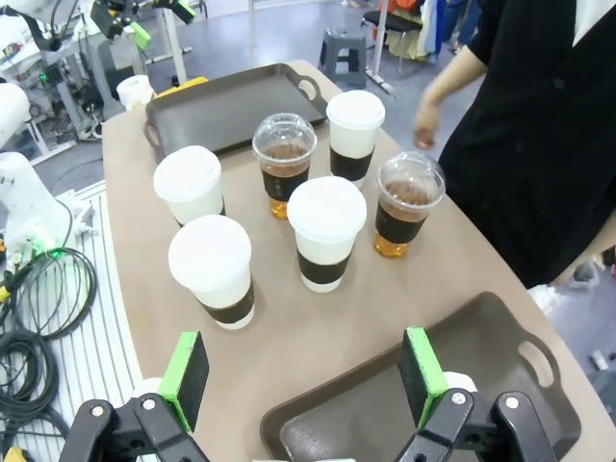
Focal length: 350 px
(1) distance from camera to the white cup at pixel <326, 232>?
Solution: 14.5 in
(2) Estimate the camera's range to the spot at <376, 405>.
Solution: 16.0 in
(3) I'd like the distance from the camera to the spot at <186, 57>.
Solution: 112.9 in
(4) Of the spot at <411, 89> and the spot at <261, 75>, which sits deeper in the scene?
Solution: the spot at <411, 89>
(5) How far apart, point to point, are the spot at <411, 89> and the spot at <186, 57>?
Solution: 82.3 in
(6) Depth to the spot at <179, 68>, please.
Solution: 82.6 in
